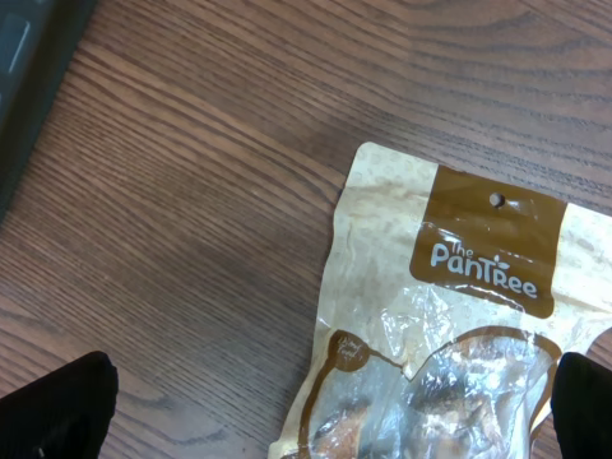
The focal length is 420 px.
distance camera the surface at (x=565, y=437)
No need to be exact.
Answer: 0.08 metres
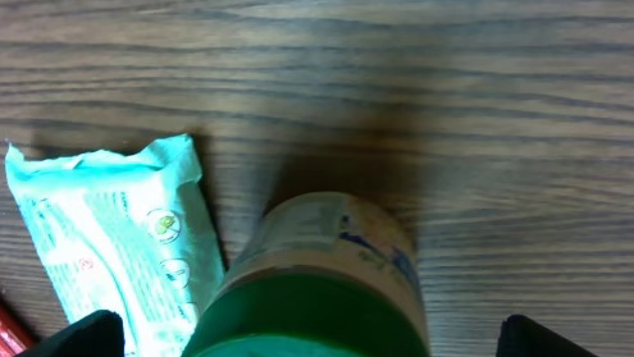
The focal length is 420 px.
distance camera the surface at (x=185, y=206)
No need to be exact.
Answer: 0.15 metres
